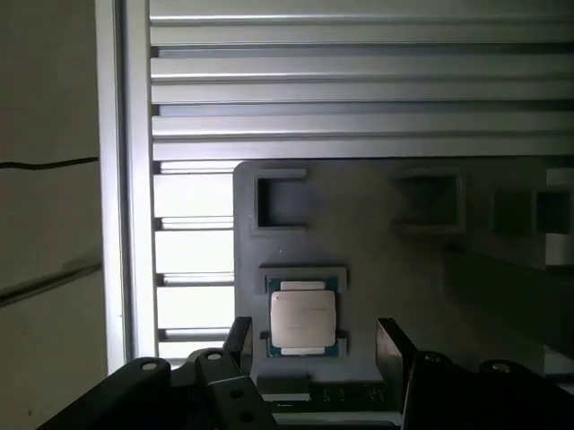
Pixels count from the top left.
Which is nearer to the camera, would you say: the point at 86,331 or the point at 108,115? Comparing the point at 86,331 and the point at 108,115, the smaller distance from the camera belongs to the point at 108,115.
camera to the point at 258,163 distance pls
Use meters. Looking through the camera, the point at 258,163 is about 0.243 m away.
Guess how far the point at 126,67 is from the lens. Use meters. The depth of the point at 126,67 is 0.244 m.
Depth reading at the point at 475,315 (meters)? The point at 475,315 appears at a camera distance of 0.246 m.
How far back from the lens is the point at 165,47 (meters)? The point at 165,47 sits 0.244 m from the camera.
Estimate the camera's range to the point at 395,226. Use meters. The point at 395,226 sits 0.243 m from the camera.
